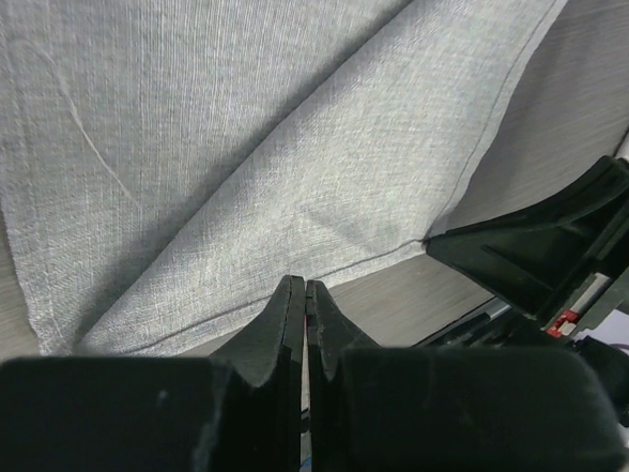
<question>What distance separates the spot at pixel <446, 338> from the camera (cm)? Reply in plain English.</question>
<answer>Looks like 45.1cm.</answer>
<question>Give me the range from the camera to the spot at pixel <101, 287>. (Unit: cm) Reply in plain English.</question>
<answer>That's 18.0cm.</answer>
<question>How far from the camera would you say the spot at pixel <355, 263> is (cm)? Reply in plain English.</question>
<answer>26.1cm from the camera.</answer>
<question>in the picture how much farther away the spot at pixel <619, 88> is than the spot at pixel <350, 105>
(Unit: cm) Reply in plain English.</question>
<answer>Roughly 15.5cm farther from the camera.</answer>
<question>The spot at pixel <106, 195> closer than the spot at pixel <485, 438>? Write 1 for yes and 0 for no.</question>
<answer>0</answer>
